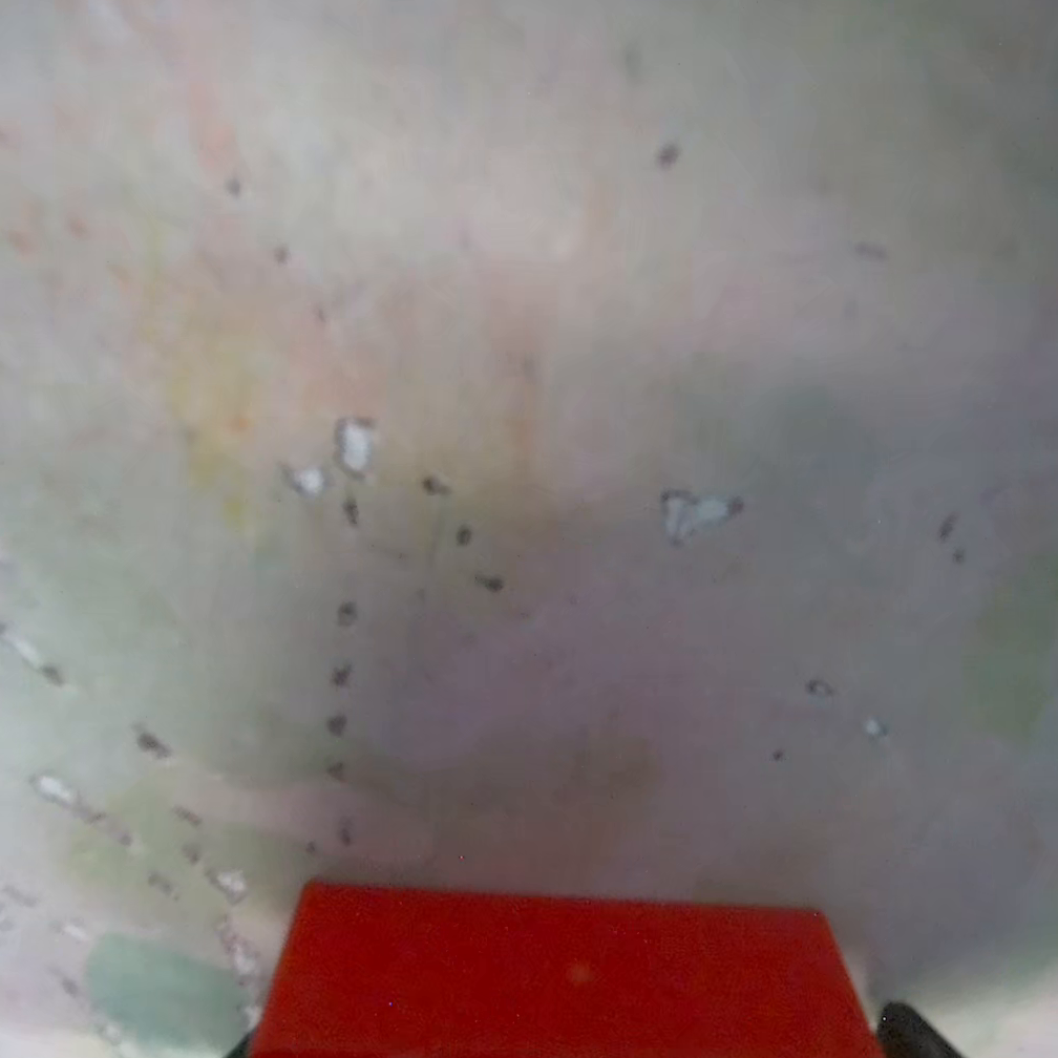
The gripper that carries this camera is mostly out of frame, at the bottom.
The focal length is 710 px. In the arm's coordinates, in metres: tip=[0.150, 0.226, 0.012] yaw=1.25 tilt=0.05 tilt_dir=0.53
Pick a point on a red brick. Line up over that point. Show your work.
Red brick: pixel (566, 966)
Going straight down, the gripper lands at: (572, 1039)
Gap right in the picture ≈ -0.001 m
Gap up in the picture ≈ 0.023 m
Picture right, in the arm's axes = (cos(yaw), sin(yaw)) = (cos(1.25), sin(1.25)) = (0.315, 0.949)
Picture up, in the arm's axes = (-sin(yaw), cos(yaw)) = (-0.949, 0.315)
Move = gap right · picture right + gap up · picture up = -0.001 · (0.315, 0.949) + 0.023 · (-0.949, 0.315) = (-0.022, 0.006) m
New position = tip + move = (0.150, 0.226) + (-0.022, 0.006) = (0.128, 0.232) m
Length of the move = √((-0.022)² + 0.006²) = 0.023 m
Already lined up (within 0.02 m)? 0.023 ≥ 0.02, so no
